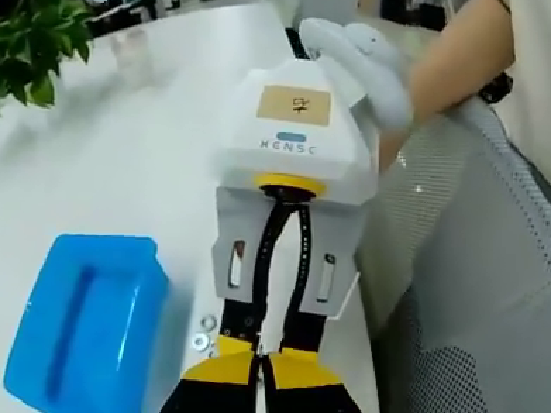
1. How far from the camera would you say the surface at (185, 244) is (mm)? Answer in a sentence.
The surface at (185, 244) is at a depth of 295 mm.
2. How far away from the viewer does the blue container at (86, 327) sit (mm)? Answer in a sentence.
The blue container at (86, 327) has a depth from the camera of 225 mm.
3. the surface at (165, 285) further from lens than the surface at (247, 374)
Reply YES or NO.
YES
